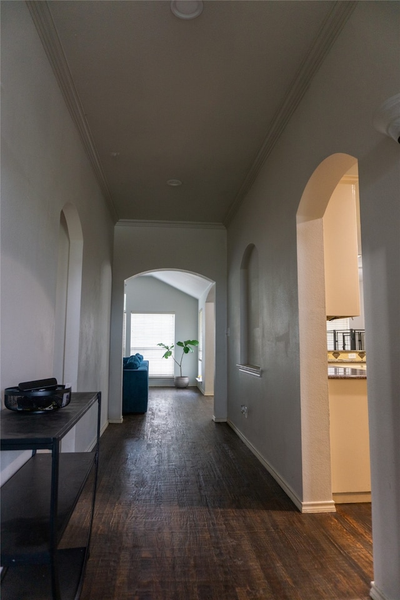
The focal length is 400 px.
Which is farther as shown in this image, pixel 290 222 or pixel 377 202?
pixel 290 222

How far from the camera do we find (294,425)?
9.30 feet

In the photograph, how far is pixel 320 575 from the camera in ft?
6.27

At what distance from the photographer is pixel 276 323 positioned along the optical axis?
10.9 feet

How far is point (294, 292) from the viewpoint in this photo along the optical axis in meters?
2.89

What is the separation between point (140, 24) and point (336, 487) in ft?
10.4

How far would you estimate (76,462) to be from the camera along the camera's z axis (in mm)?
2109

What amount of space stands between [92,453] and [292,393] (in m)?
1.45

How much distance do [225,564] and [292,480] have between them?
0.99 m

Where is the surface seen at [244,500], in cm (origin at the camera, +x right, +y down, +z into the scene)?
(31, 142, 282)

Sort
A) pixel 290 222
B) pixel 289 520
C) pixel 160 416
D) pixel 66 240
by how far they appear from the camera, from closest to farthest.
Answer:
pixel 289 520, pixel 290 222, pixel 66 240, pixel 160 416

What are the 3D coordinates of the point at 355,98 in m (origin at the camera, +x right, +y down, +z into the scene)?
(0.80, -1.03, 2.04)

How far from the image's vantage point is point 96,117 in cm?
317

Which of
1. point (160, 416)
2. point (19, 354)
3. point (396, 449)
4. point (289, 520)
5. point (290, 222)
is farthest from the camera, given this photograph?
point (160, 416)

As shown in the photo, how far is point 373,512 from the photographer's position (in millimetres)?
1774

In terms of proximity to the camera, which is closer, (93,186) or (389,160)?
(389,160)

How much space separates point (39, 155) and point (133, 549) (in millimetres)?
2228

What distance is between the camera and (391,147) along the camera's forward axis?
1710 mm

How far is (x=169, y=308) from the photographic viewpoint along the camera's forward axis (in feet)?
35.9

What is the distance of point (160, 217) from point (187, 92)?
2834 millimetres

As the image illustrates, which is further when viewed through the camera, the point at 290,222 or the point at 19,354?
the point at 290,222

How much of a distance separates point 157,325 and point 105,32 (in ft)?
29.2

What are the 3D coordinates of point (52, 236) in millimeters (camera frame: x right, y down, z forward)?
(-937, -404, 2533)
